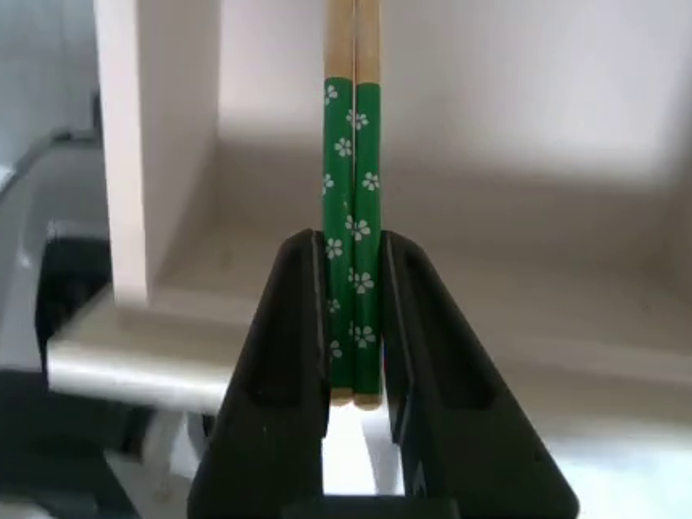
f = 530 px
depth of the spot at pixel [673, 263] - 390 millimetres
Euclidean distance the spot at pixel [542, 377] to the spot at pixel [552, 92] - 191 millimetres
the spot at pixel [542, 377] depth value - 291 millimetres
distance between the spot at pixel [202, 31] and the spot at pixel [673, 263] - 361 millimetres
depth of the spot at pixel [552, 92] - 360 millimetres
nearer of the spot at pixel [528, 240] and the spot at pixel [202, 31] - the spot at pixel [202, 31]
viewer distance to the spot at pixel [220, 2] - 341 millimetres
